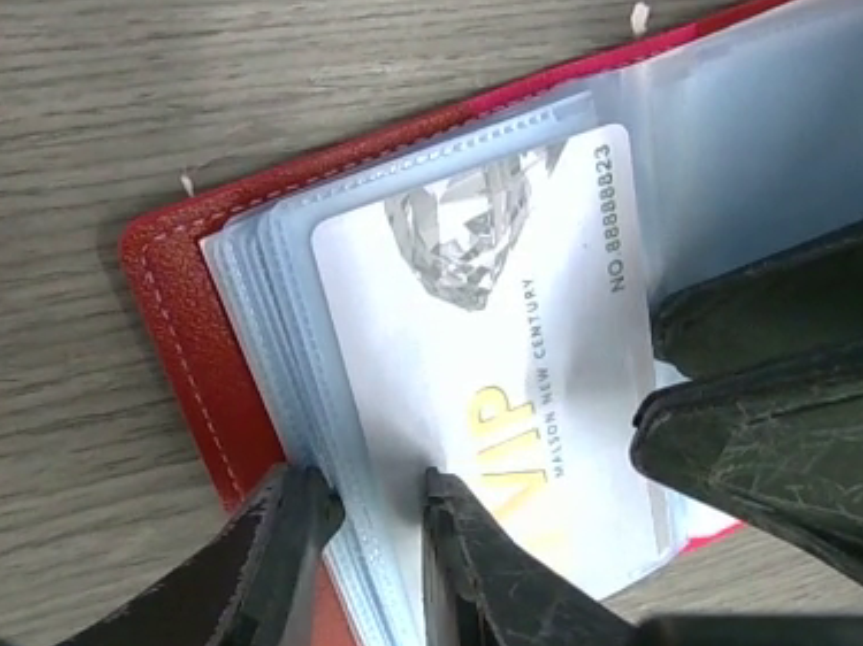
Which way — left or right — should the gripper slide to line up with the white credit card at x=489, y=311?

right

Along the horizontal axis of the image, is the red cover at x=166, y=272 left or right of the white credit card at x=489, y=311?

left

